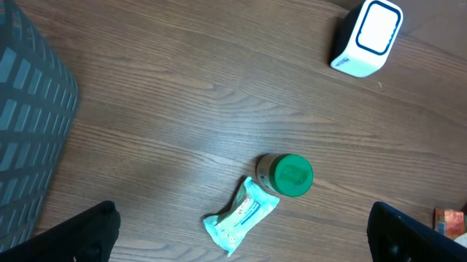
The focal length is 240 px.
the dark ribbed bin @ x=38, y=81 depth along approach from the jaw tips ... 6.6 inches
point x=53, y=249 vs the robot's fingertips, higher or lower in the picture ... Lower
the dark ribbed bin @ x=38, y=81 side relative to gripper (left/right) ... Left
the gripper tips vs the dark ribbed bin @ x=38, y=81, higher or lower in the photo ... Lower
